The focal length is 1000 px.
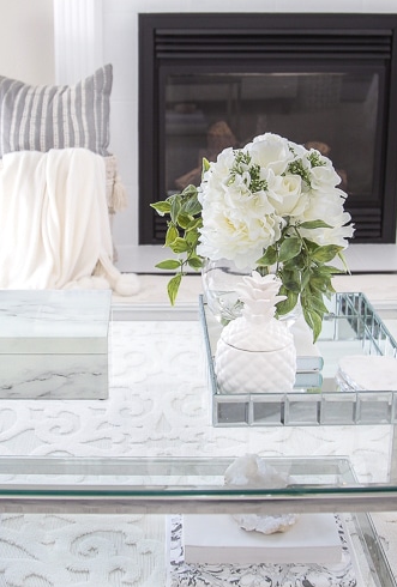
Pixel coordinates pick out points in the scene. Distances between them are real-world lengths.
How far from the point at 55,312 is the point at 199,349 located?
31cm

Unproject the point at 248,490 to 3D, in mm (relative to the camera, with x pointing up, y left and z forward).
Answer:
(-291, -73, 1529)

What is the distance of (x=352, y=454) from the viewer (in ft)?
5.53

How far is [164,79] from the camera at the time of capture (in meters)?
3.76

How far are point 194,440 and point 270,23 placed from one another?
7.83 ft

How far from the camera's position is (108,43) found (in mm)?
3736

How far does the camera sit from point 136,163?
3.88 meters

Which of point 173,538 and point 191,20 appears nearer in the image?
point 173,538

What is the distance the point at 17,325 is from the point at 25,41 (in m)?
2.08

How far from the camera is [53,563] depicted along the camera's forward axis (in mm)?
1914

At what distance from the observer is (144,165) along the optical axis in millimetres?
3854

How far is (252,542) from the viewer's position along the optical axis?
5.79 ft

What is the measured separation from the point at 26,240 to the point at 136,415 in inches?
62.0

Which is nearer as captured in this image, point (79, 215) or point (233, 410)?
point (233, 410)

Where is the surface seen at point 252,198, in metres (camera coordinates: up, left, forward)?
(0.15, -0.09, 1.62)

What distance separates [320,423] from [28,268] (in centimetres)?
170

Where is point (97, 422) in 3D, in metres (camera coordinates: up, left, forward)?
(-0.23, 0.18, 1.78)

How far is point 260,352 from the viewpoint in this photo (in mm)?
1825

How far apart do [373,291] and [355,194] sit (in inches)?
22.9

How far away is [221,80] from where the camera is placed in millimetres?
3810

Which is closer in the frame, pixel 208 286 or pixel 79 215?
pixel 208 286
